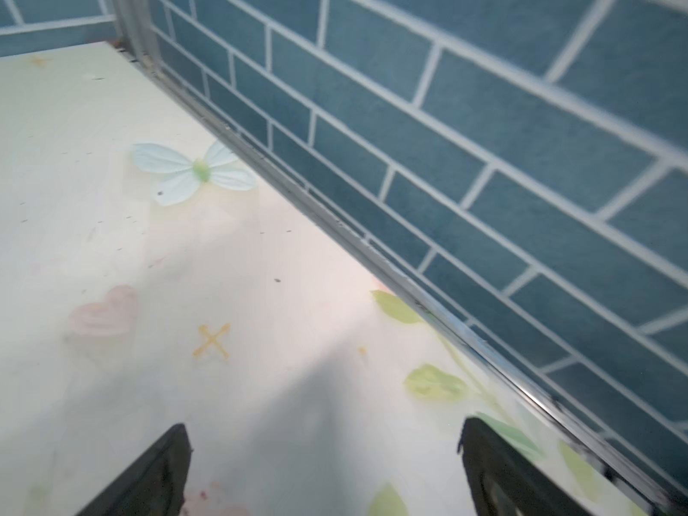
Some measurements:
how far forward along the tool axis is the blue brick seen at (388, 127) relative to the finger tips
About 18.4 centimeters along the axis.

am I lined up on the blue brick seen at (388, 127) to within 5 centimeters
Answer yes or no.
No.

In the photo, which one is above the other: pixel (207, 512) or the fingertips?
The fingertips appear above pixel (207, 512) in the photo.

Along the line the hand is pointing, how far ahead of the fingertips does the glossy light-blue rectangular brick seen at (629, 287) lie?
About 8.7 centimeters.

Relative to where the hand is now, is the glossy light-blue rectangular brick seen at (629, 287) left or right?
Looks like right.

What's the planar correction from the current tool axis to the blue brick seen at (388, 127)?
Move 5.4 centimeters to the right and 7.5 centimeters up.

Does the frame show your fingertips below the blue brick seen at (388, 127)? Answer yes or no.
Yes.

